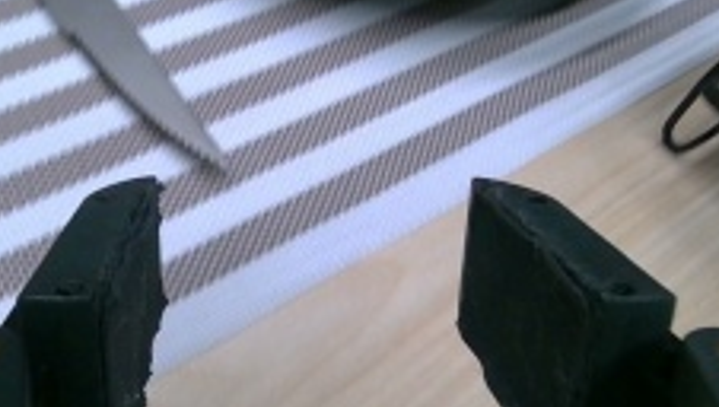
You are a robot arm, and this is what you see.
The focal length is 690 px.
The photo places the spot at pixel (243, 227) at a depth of 191 mm.
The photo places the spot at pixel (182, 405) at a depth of 161 mm.
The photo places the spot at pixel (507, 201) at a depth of 98 mm.
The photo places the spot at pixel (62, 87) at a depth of 201 mm.
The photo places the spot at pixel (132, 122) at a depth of 200 mm.
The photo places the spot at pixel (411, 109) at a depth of 227 mm.
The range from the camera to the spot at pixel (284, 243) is 191 mm.
